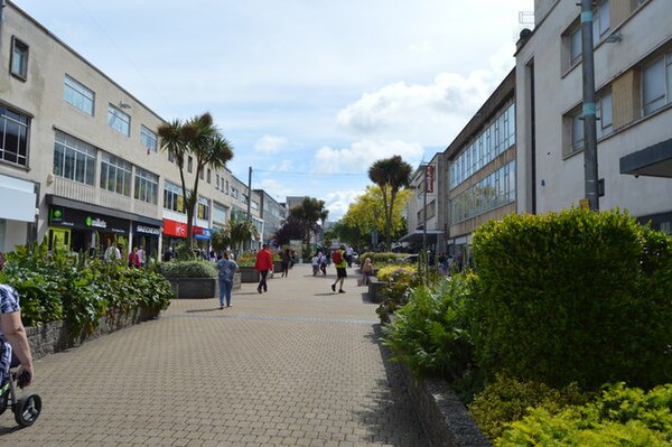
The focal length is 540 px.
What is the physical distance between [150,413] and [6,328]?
1.56 meters

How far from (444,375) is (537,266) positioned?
1.76 m

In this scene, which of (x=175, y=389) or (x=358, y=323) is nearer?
(x=175, y=389)

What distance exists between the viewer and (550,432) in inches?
106

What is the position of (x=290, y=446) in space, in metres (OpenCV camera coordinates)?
(-0.36, 1.77, 4.31)

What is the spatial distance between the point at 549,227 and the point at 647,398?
135cm

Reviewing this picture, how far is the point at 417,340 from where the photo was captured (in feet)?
18.5

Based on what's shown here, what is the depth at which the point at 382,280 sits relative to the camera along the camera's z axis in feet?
60.3

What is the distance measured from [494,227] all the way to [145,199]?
1487 inches

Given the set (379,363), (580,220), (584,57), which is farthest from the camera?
(584,57)

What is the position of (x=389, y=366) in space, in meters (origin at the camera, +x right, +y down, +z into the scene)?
(0.73, 1.97, 7.46)

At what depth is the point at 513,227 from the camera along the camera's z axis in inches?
165

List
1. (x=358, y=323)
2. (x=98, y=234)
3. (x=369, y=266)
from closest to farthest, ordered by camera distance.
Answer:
(x=358, y=323)
(x=369, y=266)
(x=98, y=234)

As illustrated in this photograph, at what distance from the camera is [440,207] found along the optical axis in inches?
2032

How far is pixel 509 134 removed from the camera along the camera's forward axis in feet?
98.1

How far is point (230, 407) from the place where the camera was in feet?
17.4

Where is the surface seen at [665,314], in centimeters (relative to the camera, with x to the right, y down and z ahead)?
(232, 64, 382)

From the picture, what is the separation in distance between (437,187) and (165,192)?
2552 cm

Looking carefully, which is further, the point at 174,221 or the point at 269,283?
the point at 174,221

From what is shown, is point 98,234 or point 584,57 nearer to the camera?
point 584,57

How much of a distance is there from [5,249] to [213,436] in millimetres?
22901

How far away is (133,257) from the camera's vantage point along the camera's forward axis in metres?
23.2

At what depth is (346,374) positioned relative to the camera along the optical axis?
6.94m
